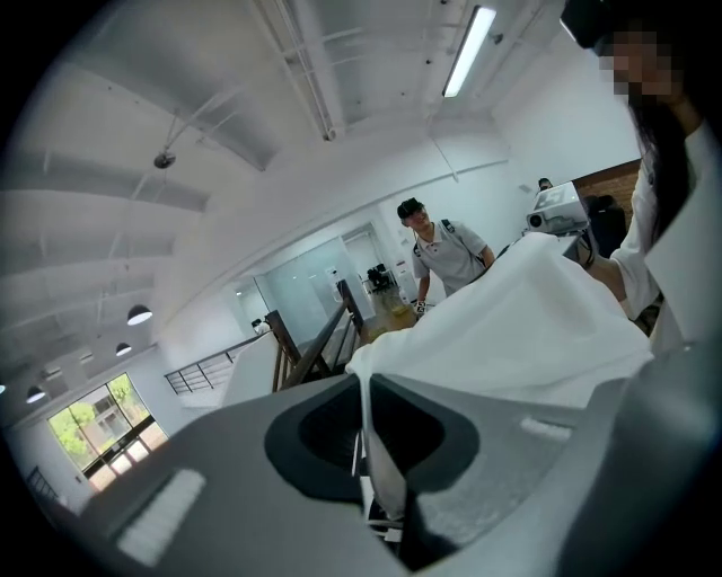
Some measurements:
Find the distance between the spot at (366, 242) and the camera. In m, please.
7.03 metres
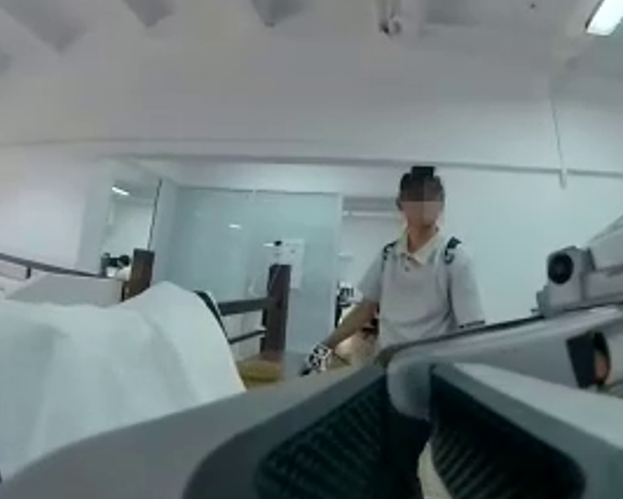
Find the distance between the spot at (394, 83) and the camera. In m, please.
2.74 metres
